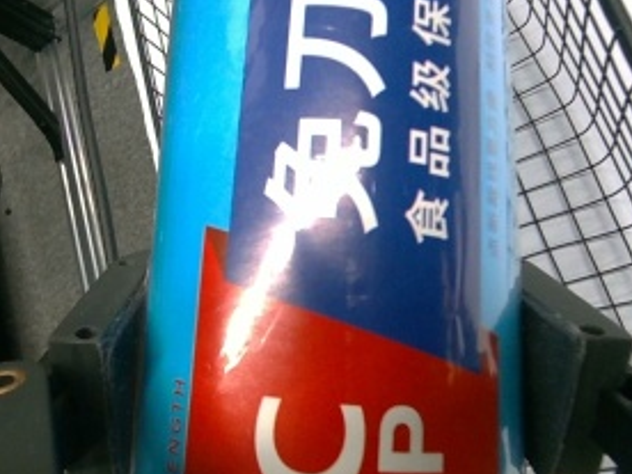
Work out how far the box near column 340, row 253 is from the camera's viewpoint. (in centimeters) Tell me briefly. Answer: Looking through the camera, the box near column 340, row 253 is about 6.4 centimeters away.
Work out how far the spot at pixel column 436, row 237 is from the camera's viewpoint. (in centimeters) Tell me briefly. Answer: Looking through the camera, the spot at pixel column 436, row 237 is about 6.7 centimeters away.
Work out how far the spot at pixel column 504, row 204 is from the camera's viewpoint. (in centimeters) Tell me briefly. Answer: Looking through the camera, the spot at pixel column 504, row 204 is about 7.6 centimeters away.
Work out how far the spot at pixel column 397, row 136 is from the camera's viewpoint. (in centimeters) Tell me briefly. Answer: Looking through the camera, the spot at pixel column 397, row 136 is about 6.7 centimeters away.
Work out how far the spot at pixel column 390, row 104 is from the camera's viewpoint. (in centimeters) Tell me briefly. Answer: Looking through the camera, the spot at pixel column 390, row 104 is about 6.8 centimeters away.
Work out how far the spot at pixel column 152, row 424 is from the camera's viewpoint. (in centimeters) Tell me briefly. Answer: Looking through the camera, the spot at pixel column 152, row 424 is about 6.7 centimeters away.
